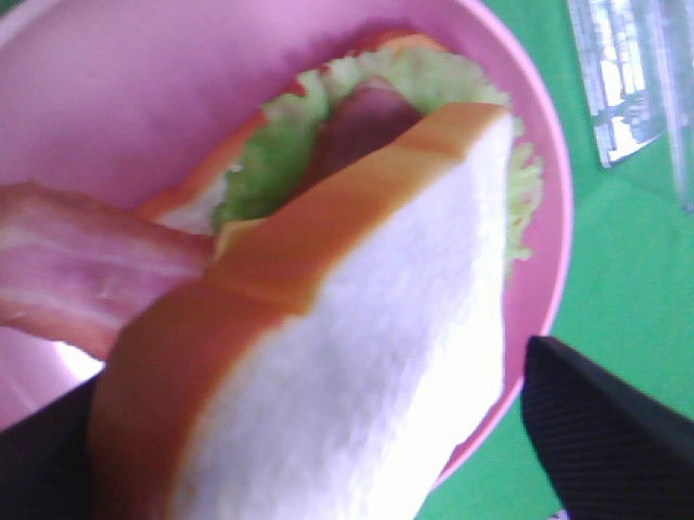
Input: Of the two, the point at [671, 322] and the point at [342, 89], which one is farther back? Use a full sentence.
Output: In this photo, of the point at [671, 322] and the point at [342, 89], the more distant one is the point at [671, 322].
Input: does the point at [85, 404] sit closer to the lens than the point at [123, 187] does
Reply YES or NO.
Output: YES.
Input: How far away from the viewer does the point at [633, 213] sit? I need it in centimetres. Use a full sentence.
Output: From where the picture was taken, the point at [633, 213] is about 26.3cm away.
